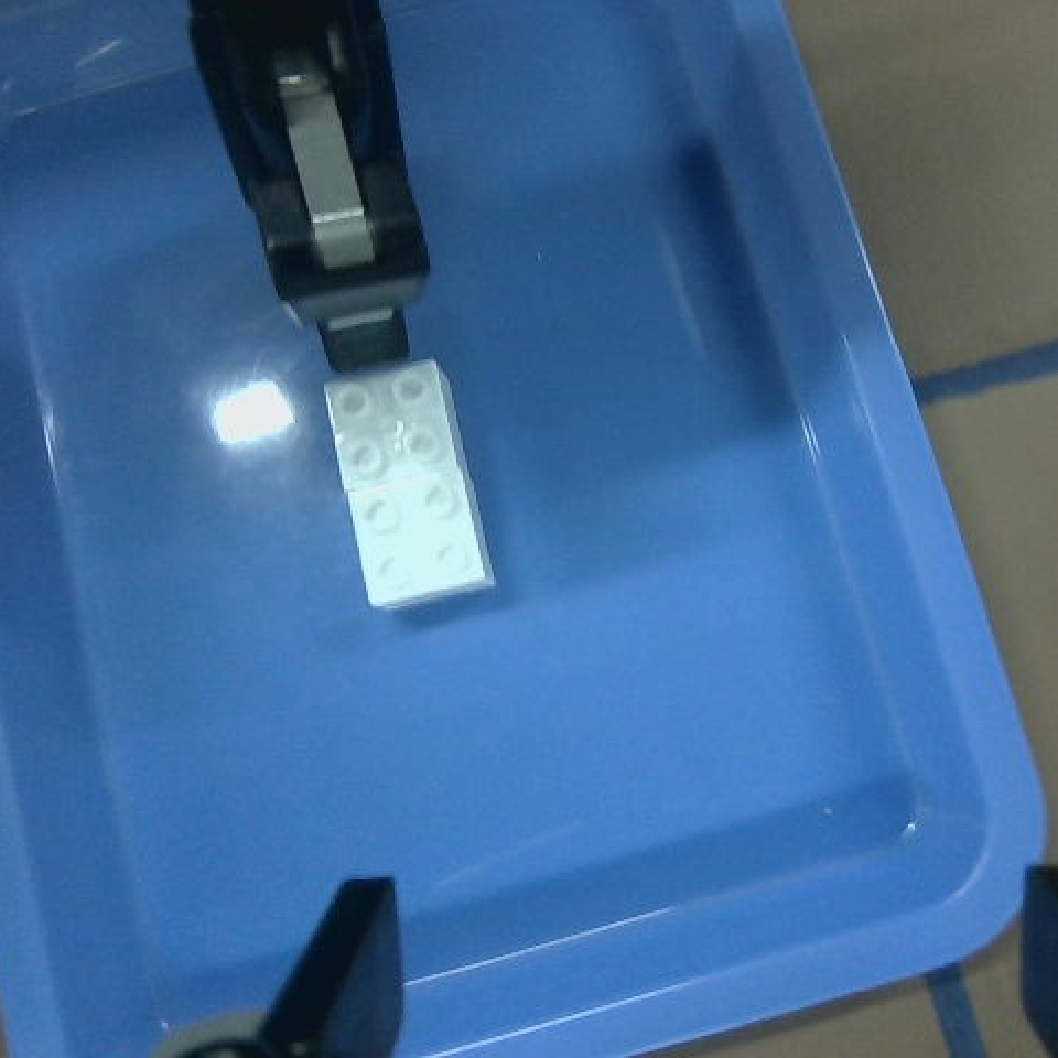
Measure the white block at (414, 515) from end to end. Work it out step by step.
Physical size ≈ 6.4 cm
Edge pixels: (382, 370), (432, 596)
Size in the image = √((432 − 382)² + (596 − 370)²) = 231 px
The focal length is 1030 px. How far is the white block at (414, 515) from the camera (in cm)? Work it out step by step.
Distance from the camera = focal length × physical size / size in the image = 1030 × 6.4 / 231 = 28.5 cm
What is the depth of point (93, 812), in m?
0.283
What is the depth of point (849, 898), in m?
0.266
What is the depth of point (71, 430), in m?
0.305
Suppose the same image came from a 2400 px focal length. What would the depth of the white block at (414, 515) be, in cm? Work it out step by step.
Distance from the camera = focal length × physical size / size in the image = 2400 × 6.4 / 231 = 66.5 cm
